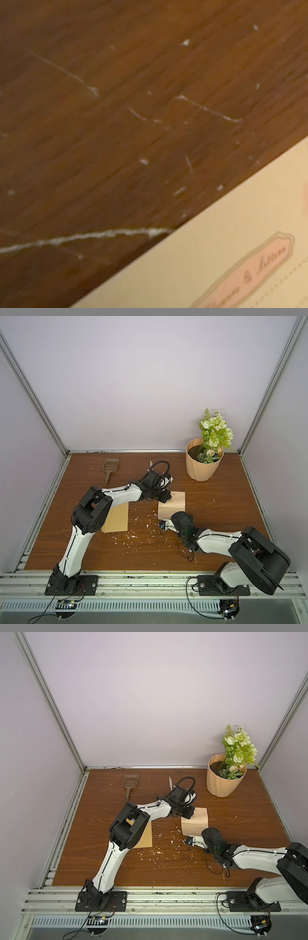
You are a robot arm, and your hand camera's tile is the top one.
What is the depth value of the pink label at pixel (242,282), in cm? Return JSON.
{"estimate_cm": 9.7}
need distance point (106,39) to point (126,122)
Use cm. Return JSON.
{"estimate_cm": 2.0}
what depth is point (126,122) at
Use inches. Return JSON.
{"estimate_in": 4.0}
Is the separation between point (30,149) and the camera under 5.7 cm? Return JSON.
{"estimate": false}
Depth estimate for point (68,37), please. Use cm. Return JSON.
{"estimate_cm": 10.3}
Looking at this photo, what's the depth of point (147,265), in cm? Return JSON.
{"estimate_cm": 9.6}
